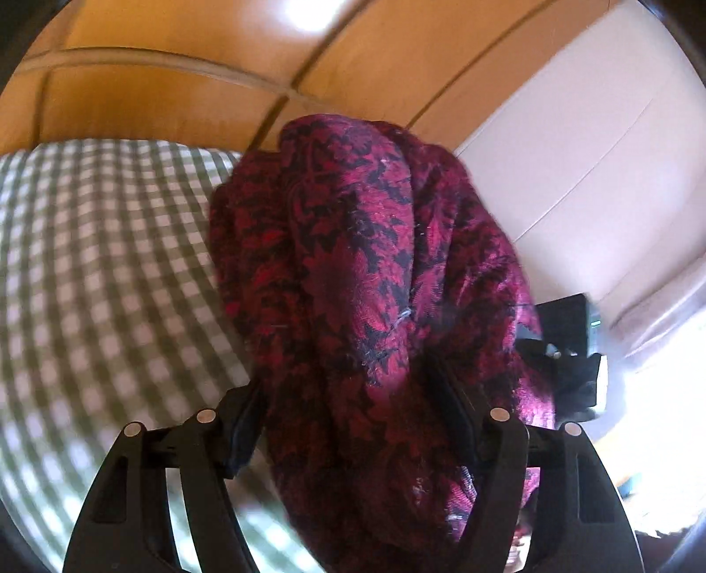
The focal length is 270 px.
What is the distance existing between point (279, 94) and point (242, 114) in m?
0.069

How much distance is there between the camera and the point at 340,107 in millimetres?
454

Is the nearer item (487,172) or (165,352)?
(165,352)

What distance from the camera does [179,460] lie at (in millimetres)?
53

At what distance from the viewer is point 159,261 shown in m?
0.198

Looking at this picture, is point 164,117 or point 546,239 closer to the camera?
point 164,117

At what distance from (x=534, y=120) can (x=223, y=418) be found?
118.1 cm

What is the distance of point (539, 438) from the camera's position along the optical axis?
0.067m

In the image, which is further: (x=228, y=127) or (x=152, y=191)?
(x=228, y=127)

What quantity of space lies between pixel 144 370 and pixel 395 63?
0.620 metres

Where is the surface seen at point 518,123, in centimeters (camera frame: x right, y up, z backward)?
(62.9, 65.2, -73.7)

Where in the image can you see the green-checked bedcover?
(102, 265)

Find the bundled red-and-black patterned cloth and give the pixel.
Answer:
(380, 282)

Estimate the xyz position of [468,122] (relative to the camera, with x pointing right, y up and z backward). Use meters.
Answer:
(0.412, 0.610, -0.758)

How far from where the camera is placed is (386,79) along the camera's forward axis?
43.2 centimetres

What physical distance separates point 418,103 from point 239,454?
0.750m

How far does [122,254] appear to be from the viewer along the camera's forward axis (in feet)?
0.554

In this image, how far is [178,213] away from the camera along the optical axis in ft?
0.785

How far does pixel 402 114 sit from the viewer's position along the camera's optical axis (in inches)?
22.33
